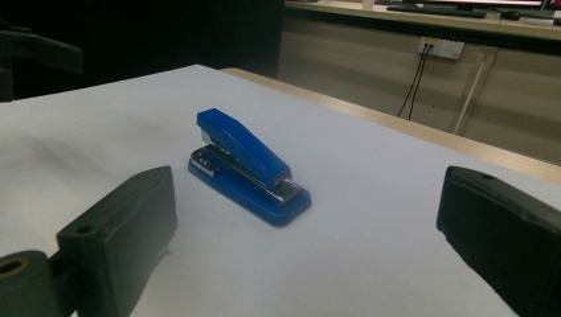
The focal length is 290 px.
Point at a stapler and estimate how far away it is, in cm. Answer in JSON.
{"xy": [234, 164], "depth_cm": 27.3}
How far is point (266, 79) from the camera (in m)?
0.63
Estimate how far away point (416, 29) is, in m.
1.19
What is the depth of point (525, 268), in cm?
6.5
